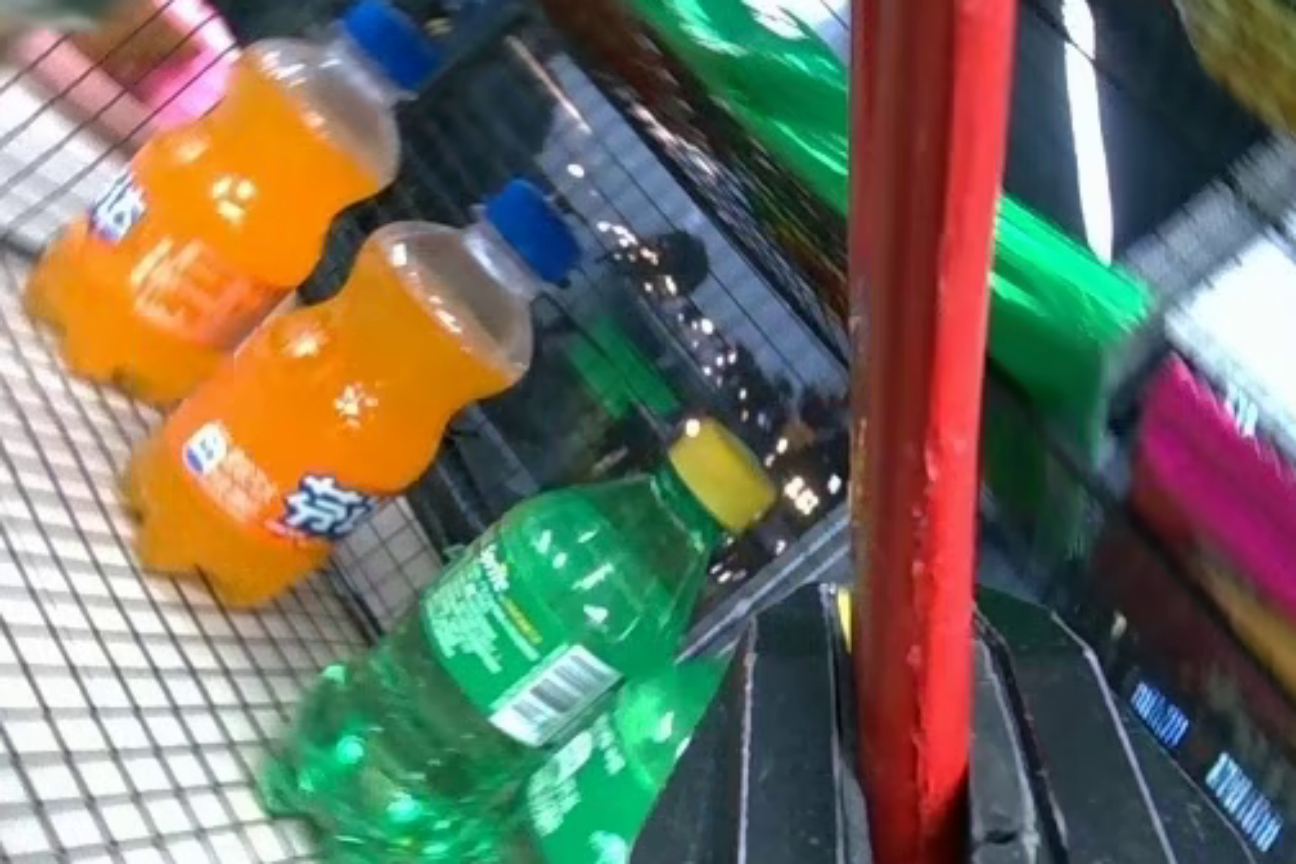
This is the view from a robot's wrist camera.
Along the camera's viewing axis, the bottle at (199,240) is 325mm out.
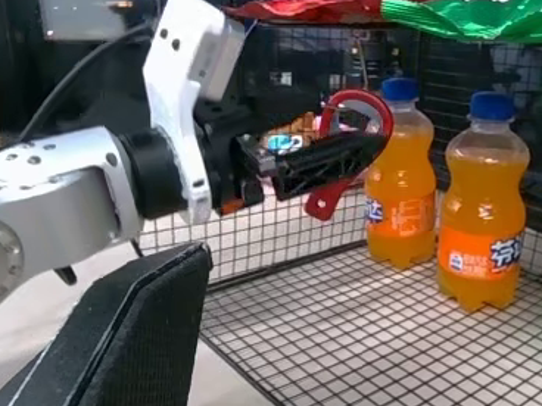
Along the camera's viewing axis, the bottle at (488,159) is 396mm out.
